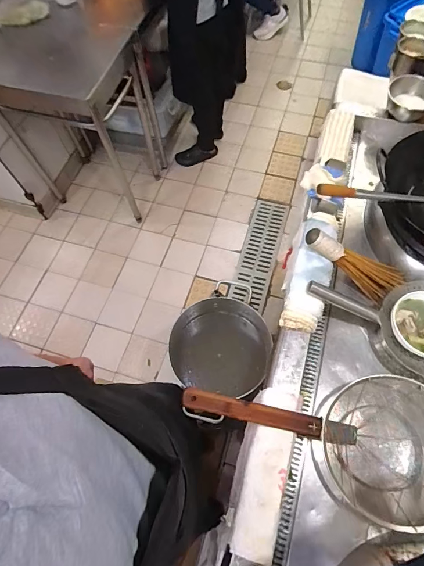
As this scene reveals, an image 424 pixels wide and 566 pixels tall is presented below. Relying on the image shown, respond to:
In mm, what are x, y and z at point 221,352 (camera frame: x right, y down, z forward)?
(31, 226, 1091)

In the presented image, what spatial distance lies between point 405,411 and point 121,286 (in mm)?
1402

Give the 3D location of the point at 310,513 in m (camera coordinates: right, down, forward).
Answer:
(0.214, 0.501, 0.726)

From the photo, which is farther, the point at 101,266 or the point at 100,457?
the point at 101,266

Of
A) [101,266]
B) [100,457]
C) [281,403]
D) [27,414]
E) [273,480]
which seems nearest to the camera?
[27,414]

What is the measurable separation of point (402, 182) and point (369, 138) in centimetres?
39.4

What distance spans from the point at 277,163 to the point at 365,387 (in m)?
1.612

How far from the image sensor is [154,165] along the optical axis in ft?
7.021

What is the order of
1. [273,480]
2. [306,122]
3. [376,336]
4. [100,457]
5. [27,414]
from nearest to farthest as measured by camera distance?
1. [27,414]
2. [100,457]
3. [273,480]
4. [376,336]
5. [306,122]

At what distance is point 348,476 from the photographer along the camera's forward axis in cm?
75.8

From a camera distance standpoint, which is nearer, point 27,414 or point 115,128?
point 27,414

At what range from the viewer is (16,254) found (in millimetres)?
1880

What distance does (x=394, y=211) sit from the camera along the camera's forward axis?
880 millimetres

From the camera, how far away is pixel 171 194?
6.599 ft

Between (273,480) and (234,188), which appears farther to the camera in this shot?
(234,188)

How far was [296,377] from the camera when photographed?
0.799m

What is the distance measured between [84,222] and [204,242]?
0.730m

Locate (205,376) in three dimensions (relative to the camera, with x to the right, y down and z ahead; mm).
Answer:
(-21, 297, 1067)

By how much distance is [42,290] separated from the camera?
1.773 metres

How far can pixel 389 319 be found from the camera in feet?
2.746

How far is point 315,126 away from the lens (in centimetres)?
215.7

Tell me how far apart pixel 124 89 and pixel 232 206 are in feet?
2.645

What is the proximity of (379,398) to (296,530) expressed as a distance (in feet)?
1.139
